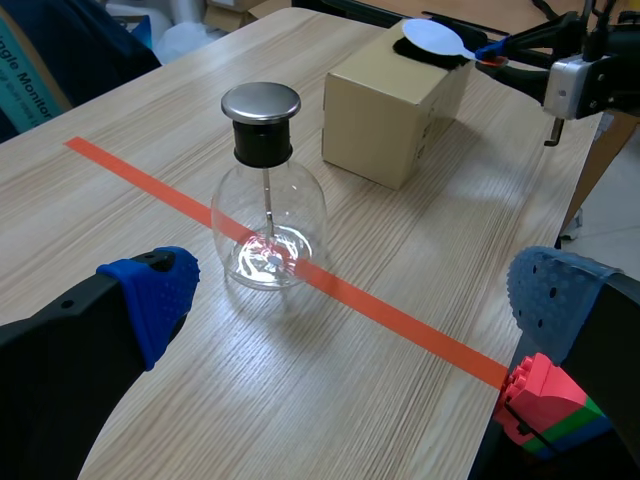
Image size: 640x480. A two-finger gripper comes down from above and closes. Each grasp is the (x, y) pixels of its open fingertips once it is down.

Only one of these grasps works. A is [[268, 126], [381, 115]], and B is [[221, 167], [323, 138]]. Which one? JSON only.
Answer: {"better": "B", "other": "finger_hits_object"}

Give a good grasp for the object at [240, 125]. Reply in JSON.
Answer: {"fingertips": [[210, 163], [322, 130]]}

